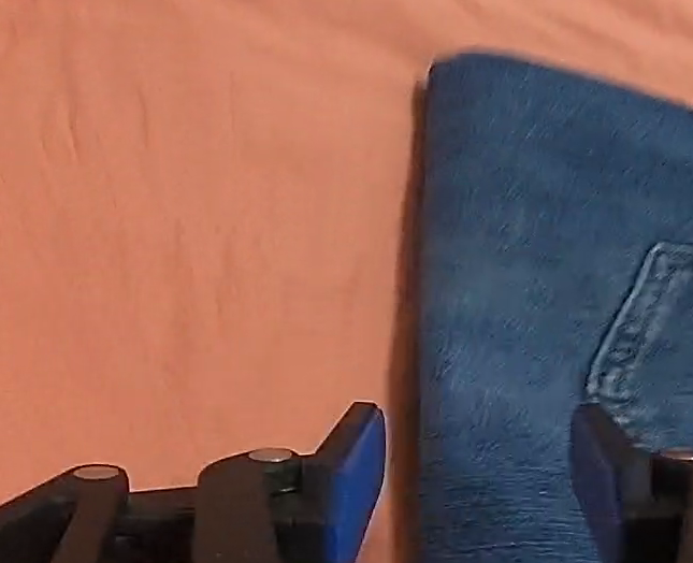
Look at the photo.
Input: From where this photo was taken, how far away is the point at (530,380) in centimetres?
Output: It's about 23.8 cm away.
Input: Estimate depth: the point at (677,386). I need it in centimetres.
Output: Around 24.0 cm.
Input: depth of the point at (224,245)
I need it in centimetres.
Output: It's about 25.8 cm away.
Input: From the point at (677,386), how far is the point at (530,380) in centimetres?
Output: approx 5.0 cm
